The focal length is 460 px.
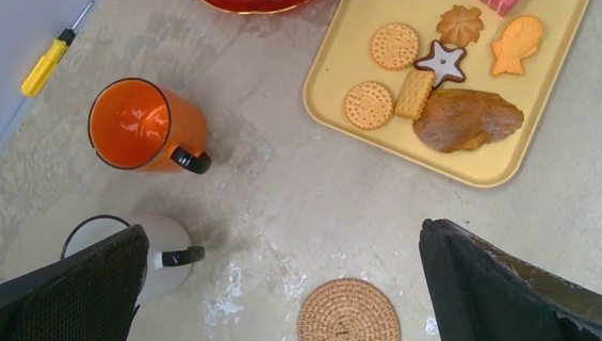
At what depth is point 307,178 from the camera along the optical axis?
0.473m

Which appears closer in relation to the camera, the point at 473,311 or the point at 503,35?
the point at 473,311

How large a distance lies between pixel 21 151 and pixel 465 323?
1.943 feet

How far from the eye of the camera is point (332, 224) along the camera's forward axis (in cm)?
46.3

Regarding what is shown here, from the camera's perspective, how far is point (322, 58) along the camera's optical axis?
1.548 feet

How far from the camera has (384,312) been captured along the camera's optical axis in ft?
1.447

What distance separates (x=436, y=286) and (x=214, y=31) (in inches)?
17.42

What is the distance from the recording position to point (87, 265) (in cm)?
10.8

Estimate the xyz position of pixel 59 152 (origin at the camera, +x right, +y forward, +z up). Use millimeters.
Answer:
(-287, 549, 21)

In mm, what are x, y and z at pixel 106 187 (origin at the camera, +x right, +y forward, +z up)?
(-222, 529, -18)

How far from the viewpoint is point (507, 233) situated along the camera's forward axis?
422mm

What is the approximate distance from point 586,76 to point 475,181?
14.2 cm

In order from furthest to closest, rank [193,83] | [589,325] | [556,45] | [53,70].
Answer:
[53,70], [193,83], [556,45], [589,325]

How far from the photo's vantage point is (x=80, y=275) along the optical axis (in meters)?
0.105

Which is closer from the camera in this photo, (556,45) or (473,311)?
(473,311)

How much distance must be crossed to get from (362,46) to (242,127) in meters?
0.153

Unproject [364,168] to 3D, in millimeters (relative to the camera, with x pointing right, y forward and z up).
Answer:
(65, 459, 2)

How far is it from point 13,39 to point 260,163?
0.327 meters

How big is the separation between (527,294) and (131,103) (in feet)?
1.437

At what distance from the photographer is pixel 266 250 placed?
1.566 feet

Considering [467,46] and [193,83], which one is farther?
[193,83]

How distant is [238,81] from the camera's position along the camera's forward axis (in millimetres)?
499

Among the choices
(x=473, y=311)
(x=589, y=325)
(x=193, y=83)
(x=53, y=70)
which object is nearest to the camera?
(x=589, y=325)
